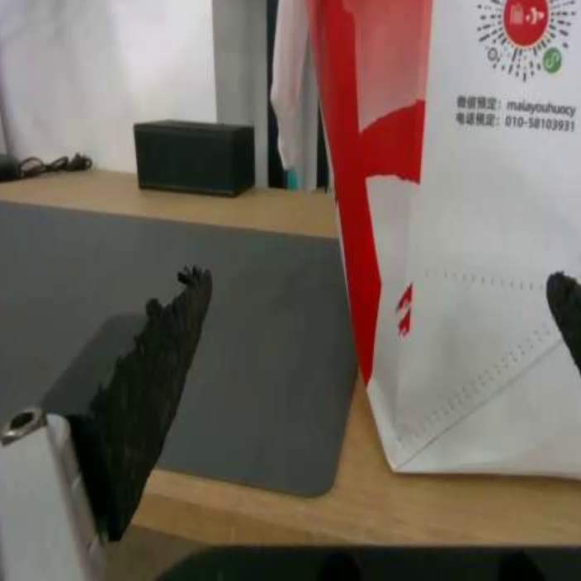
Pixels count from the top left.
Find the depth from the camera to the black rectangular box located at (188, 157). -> Roughly 30.4 inches.
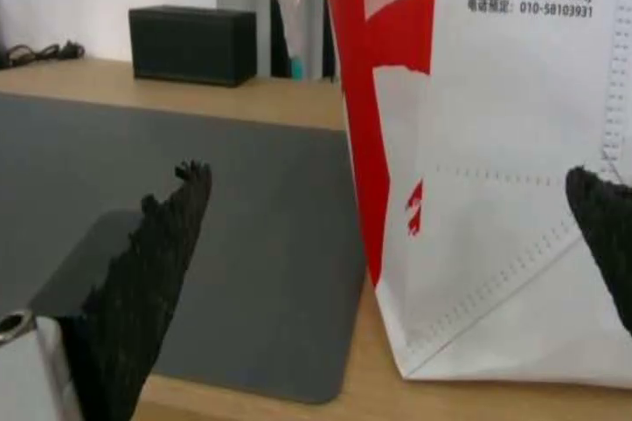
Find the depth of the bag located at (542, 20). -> Roughly 7.8 inches.
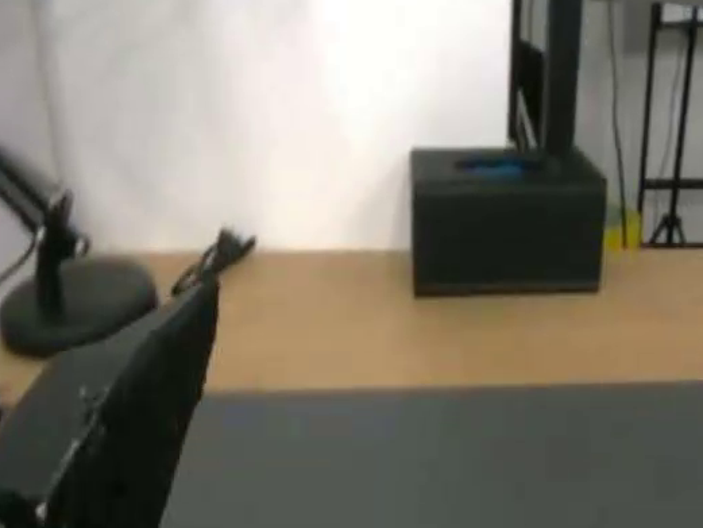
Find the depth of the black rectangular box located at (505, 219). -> Roughly 26.8 inches.
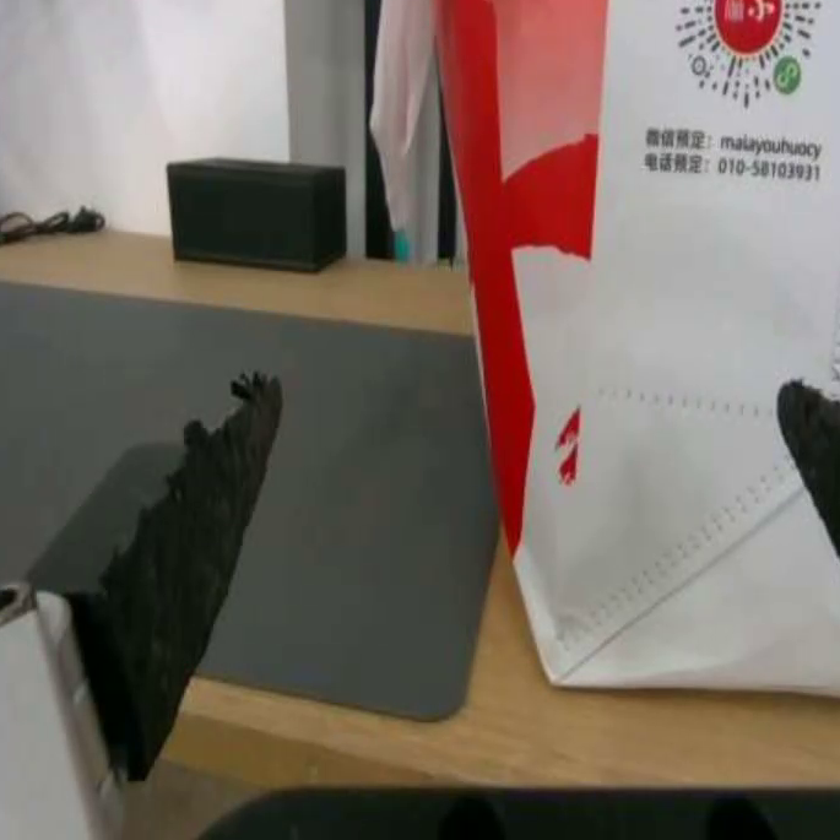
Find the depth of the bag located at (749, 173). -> Roughly 7.8 inches.
